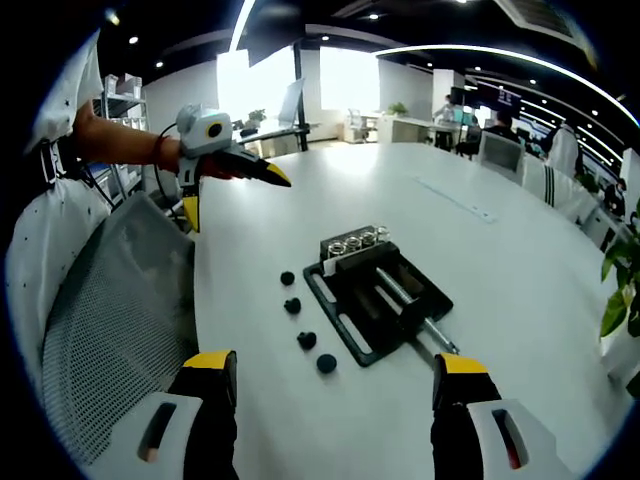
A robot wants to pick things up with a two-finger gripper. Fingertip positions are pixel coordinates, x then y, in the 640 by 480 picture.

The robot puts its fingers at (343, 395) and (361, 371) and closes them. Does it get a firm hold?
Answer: No

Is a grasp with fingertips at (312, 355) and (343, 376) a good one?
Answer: Yes

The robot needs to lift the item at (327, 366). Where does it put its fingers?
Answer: [[306, 367], [348, 363]]

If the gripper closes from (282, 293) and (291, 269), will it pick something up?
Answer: Yes

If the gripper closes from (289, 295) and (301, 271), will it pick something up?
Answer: No

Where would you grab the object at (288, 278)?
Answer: [[273, 284], [302, 277]]

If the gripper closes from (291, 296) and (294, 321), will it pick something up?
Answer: Yes

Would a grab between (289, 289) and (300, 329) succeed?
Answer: Yes

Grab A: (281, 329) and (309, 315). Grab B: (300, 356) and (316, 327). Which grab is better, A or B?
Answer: B

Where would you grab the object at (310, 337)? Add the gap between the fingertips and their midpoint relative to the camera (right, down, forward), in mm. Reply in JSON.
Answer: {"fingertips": [[303, 357], [311, 327]], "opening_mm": 37, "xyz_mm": [-24, 90, 206]}

